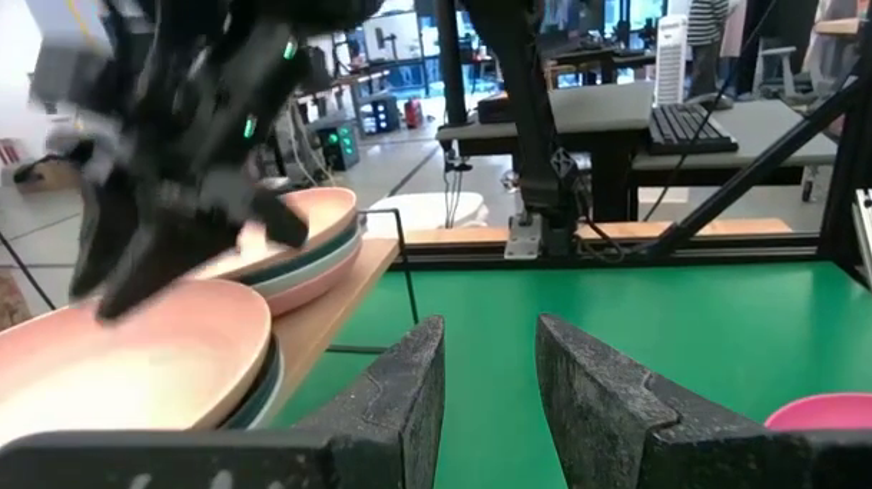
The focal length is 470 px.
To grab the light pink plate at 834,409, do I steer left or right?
right
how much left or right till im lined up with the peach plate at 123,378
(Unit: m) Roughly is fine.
left 0.20 m
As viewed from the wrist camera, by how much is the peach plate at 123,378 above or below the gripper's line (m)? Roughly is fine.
down 0.10 m
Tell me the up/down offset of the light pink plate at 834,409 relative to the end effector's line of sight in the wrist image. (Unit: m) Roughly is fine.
down 0.19 m
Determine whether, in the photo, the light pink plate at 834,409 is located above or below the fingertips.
below
